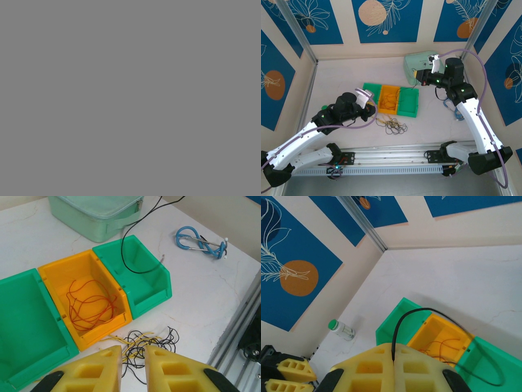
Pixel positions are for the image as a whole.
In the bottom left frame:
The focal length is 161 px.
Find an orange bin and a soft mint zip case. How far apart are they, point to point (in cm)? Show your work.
Orange bin: at (53, 273), depth ≈ 33.6 cm
Soft mint zip case: at (102, 220), depth ≈ 42.4 cm
Difference in the image plane ≈ 17.5 cm
Depth difference = 42.4 - 33.6 = 8.8 cm
Distance = √(difference in the image plane² + depth difference²) = √(17.5² + 8.8²) = 19.6 cm
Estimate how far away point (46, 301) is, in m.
0.281
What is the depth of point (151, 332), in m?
0.358
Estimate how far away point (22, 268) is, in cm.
39.4
